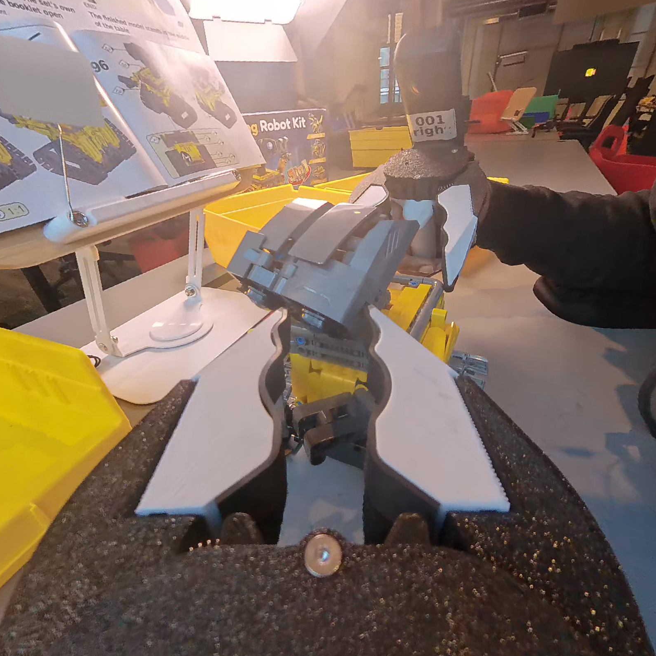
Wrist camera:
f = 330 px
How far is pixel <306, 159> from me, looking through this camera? Around 74.9 cm.
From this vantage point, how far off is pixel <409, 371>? Around 9.7 cm.
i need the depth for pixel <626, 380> Around 29.7 cm.
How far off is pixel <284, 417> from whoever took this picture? Around 17.7 cm.
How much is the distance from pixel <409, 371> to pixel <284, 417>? Around 10.0 cm.
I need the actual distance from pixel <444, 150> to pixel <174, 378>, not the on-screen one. Around 33.6 cm.
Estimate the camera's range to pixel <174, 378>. Around 34.1 cm.
